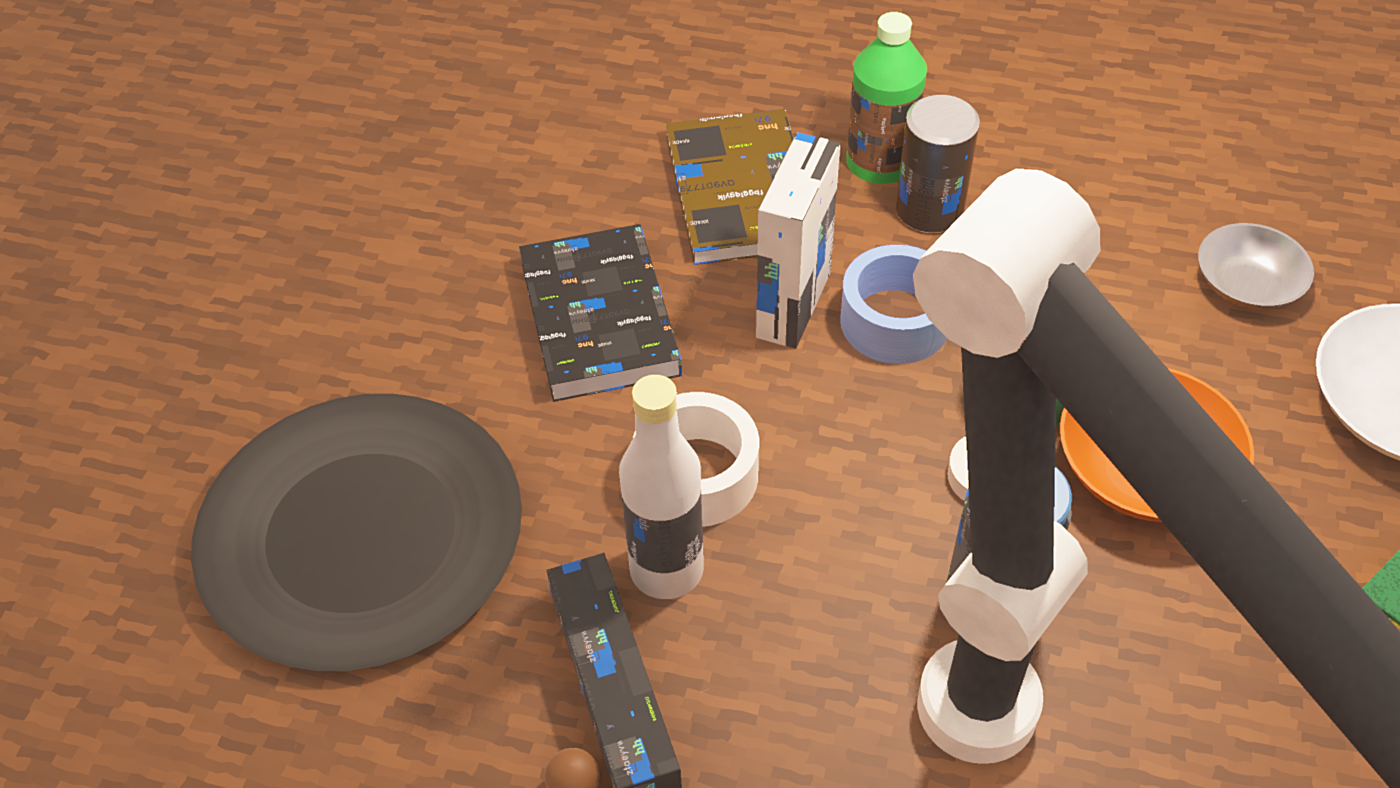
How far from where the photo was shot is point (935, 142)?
1325mm

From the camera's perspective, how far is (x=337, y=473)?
1.254 meters

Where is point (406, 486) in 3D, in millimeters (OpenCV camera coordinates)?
(-248, 78, 1245)

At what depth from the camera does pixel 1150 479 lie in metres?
0.725

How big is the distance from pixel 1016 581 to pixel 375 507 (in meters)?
0.562

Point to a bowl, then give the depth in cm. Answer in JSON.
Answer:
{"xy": [1255, 266], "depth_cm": 138.0}

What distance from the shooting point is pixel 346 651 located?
44.90 inches

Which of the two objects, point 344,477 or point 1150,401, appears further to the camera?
point 344,477

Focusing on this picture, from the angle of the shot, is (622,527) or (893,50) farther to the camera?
(893,50)

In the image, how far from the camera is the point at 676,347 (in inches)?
51.41

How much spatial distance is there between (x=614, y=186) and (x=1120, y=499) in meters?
0.577

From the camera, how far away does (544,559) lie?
1.203 metres

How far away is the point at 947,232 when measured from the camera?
29.98 inches

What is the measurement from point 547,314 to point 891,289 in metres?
0.320

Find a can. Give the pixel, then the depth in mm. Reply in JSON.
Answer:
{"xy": [936, 162], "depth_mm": 1342}

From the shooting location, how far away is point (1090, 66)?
5.131ft

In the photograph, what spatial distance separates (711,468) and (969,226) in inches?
21.39

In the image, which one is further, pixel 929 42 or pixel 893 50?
pixel 929 42

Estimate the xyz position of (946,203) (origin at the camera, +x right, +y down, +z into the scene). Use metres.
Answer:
(0.231, -0.179, 1.384)
